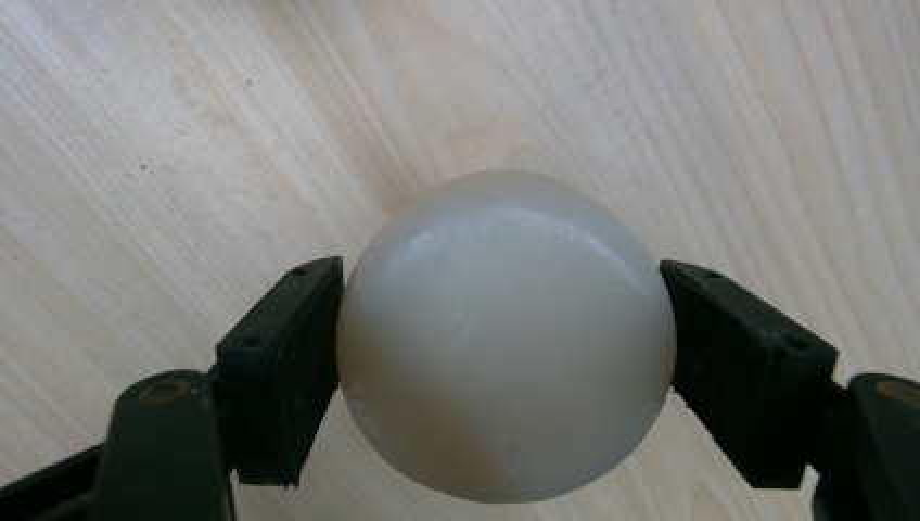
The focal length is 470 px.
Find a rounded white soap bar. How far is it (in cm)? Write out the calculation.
Location: (506, 320)
Edge pixels: (339, 337), (673, 337)
Apparent span = 673 - 339 = 334 px
Physical span ≈ 5.8 cm
Depth = focal length * physical span / apparent span = 470 * 5.8 / 334 = 8.2 cm
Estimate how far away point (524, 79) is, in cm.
15.5
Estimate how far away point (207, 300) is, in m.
0.16
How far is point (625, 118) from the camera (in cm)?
16.3
